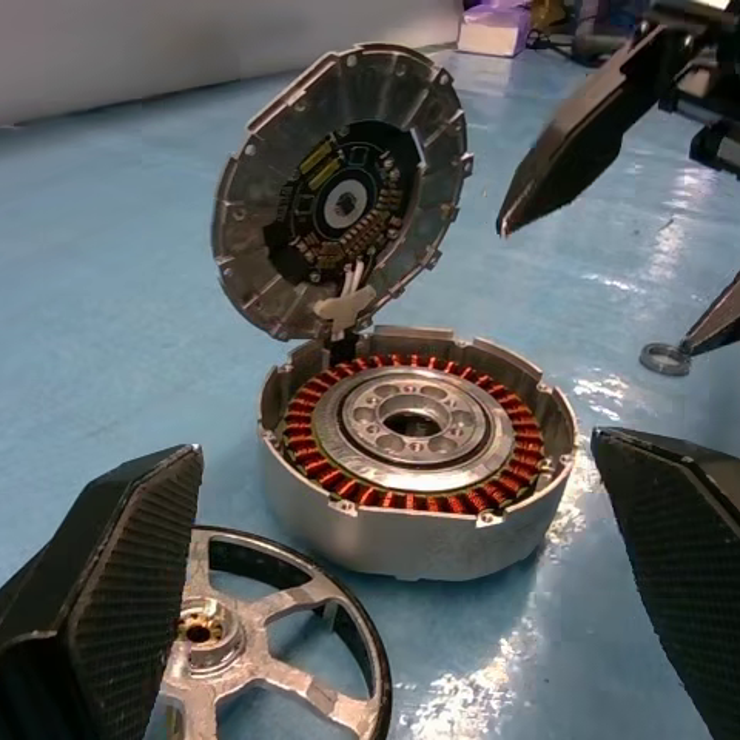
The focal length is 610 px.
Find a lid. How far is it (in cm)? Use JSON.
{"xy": [336, 196], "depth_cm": 17.4}
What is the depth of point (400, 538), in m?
0.14
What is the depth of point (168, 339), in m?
0.25
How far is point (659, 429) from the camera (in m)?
0.21
